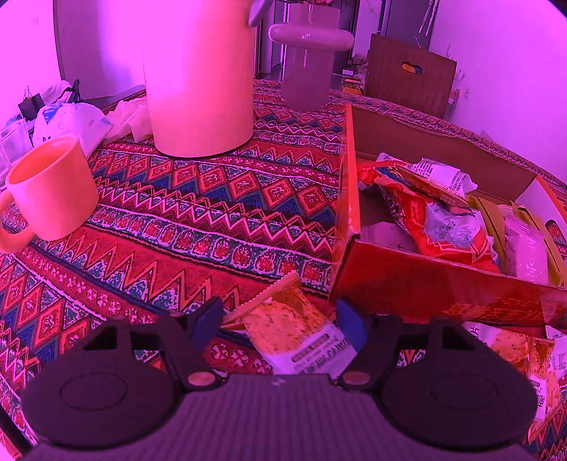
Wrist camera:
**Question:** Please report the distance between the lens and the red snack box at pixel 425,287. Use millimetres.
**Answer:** 142 mm

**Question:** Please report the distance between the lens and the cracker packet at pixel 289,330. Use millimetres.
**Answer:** 127 mm

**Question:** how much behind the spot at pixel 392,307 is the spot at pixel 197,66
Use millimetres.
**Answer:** 57 mm

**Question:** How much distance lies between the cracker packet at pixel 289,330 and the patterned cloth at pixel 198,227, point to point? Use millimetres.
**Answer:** 135 mm

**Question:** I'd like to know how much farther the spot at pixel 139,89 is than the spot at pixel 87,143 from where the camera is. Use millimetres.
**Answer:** 178 mm

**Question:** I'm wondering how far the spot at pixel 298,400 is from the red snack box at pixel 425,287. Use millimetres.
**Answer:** 124 mm

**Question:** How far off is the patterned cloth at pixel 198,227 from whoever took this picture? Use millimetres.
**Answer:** 224 mm

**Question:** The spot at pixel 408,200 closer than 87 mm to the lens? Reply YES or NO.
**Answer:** NO

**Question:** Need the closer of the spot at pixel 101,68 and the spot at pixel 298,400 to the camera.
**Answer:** the spot at pixel 298,400

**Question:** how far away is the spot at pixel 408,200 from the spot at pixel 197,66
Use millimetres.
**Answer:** 240 mm

